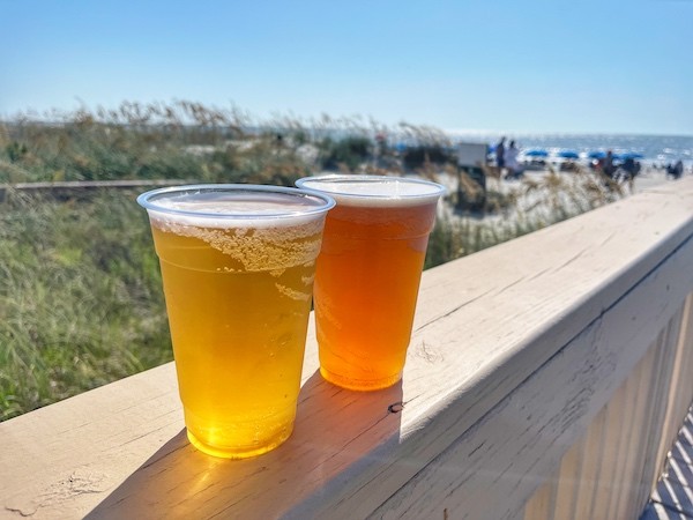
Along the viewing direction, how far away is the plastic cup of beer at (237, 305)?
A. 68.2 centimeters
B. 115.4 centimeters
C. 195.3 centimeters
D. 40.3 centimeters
D. 40.3 centimeters
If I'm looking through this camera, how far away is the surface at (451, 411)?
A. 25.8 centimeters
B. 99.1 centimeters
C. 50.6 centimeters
C. 50.6 centimeters
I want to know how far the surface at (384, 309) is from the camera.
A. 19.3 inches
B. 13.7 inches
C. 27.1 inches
A. 19.3 inches
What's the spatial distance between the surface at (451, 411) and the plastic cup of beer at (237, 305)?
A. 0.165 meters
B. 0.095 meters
A. 0.165 meters
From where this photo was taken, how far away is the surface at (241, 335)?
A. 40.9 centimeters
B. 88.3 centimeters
A. 40.9 centimeters
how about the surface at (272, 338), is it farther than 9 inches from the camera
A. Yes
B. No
A. Yes
